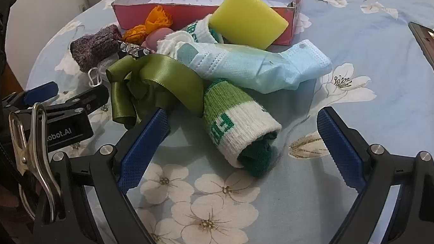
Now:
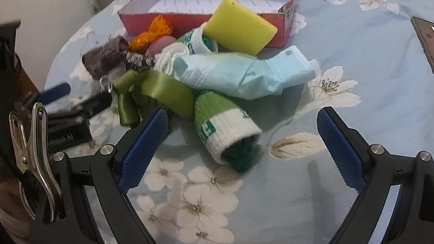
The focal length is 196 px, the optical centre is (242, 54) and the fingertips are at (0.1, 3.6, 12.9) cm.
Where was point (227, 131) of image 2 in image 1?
[249, 125]
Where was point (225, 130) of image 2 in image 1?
[245, 124]
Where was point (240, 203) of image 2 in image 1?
[260, 214]
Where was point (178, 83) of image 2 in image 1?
[186, 69]
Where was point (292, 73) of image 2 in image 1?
[309, 65]
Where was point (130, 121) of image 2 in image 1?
[125, 115]
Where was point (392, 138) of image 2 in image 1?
[409, 131]
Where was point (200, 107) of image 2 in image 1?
[212, 98]
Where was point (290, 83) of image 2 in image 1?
[307, 76]
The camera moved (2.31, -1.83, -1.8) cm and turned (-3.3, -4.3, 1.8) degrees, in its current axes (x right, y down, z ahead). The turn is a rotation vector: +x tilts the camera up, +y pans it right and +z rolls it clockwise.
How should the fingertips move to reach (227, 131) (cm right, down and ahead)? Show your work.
In image 1: (249, 125)
Lens distortion: small
Corrected for the turn = (249, 125) rotated by (3.3, 4.3, -1.8) degrees = (266, 112)
Parallax in x = 266 - 227 = 39 px
Pixels from centre = 266 - 242 = 24 px
Depth = (focal length × move right - pixels from centre × move ahead) / parallax = (196 × 2.31 - 24 × (-1.8)) / 39 = (452.76 - (-43.2)) / 39 = 495.96 / 39 = 12.7 cm
Right of the camera ≈ -1.0 cm
Down from the camera ≈ 5.3 cm
From the fingertips = (right, down, depth) - fingertips = (-1.0, 5.3, 12.7) - (0.1, 3.6, 12.9) = (-1.1, 1.7, -0.2) cm
Between the fingers? maybe
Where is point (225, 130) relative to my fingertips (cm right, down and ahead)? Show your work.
In image 1: (245, 124)
Lens distortion: small
Corrected for the turn = (245, 124) rotated by (3.3, 4.3, -1.8) degrees = (262, 111)
Parallax in x = 262 - 225 = 37 px
Pixels from centre = 262 - 242 = 20 px
Depth = (focal length × move right - pixels from centre × move ahead) / parallax = (196 × 2.31 - 20 × (-1.8)) / 37 = (452.76 - (-36)) / 37 = 488.76 / 37 = 13.2 cm
Right of the camera ≈ -1.2 cm
Down from the camera ≈ 5.4 cm
From the fingertips = (right, down, depth) - fingertips = (-1.2, 5.4, 13.2) - (0.1, 3.6, 12.9) = (-1.3, 1.8, 0.3) cm
Between the fingers? maybe
